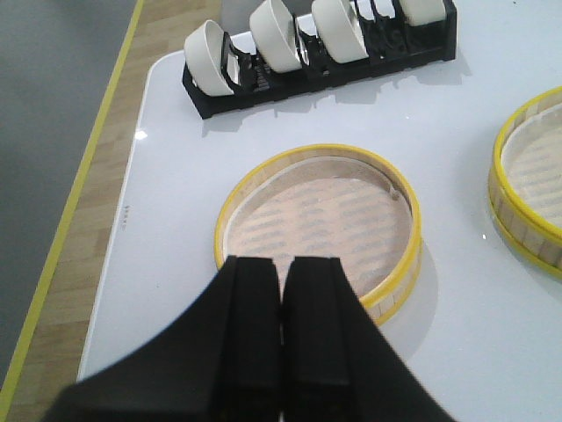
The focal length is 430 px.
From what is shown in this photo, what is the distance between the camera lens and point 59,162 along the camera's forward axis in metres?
2.045

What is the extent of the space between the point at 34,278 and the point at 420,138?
1739 millimetres

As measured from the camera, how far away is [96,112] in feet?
7.902

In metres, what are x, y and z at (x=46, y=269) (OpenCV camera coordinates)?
(-0.964, 0.320, 1.783)

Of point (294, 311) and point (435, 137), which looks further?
point (435, 137)

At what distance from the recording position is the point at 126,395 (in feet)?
0.202

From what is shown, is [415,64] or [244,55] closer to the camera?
[415,64]

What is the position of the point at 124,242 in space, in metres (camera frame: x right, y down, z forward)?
(-0.216, 0.070, 0.593)

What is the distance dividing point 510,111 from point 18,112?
2.177 metres

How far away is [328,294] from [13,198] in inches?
79.66

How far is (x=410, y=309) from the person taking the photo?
0.438m

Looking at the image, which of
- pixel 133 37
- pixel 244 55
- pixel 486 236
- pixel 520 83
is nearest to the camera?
pixel 486 236

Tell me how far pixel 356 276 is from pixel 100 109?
90.00 inches

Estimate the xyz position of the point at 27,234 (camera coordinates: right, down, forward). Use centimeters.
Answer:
(-104.4, 17.6, 178.5)

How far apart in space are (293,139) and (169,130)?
22.0 cm

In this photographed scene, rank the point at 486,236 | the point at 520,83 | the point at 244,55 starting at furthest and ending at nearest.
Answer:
1. the point at 244,55
2. the point at 520,83
3. the point at 486,236

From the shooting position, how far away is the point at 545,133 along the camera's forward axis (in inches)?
18.83

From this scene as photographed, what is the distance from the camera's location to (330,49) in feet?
2.043

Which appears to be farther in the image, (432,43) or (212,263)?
(432,43)

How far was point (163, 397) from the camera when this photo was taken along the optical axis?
0.061m

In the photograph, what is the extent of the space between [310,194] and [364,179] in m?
0.068

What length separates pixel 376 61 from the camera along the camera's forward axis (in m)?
0.640

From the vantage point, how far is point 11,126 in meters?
2.004
